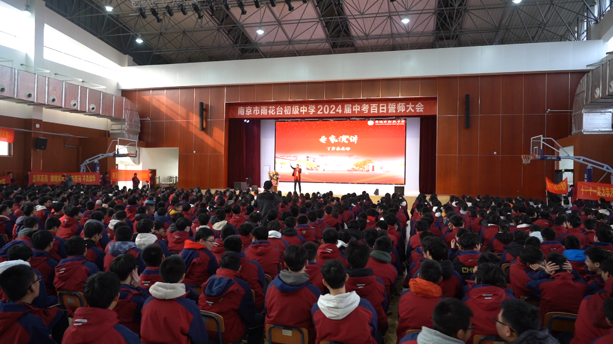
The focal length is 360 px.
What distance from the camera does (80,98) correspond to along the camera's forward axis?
46.3 ft

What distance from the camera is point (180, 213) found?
496cm

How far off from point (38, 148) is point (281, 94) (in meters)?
9.60

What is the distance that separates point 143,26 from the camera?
16.7 m

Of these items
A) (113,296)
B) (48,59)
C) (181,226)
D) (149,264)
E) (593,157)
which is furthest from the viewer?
(48,59)

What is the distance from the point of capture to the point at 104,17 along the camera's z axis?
16.7 meters

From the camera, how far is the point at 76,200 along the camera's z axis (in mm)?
6969

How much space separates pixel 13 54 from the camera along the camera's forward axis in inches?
487

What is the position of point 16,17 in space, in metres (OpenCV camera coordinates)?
(-10.21, -5.46, 12.66)

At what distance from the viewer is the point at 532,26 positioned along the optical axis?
1384 cm

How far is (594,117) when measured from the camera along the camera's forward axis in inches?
443

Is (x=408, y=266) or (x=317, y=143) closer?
(x=408, y=266)

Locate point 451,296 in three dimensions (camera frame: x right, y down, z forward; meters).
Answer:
(1.07, 0.92, 2.64)

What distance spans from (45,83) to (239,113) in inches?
284

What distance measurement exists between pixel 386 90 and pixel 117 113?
1175 centimetres

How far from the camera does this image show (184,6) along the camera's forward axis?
1220 cm

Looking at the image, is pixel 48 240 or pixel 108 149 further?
pixel 108 149

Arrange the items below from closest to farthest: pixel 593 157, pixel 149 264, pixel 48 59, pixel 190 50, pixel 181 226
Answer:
pixel 149 264 < pixel 181 226 < pixel 593 157 < pixel 48 59 < pixel 190 50

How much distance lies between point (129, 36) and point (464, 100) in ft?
52.4

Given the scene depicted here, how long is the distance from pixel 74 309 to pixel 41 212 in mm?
3658

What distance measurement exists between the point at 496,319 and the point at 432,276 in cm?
58

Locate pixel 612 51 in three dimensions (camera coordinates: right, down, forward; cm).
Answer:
(993, -391, 1167)

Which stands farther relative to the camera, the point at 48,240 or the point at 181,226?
the point at 181,226
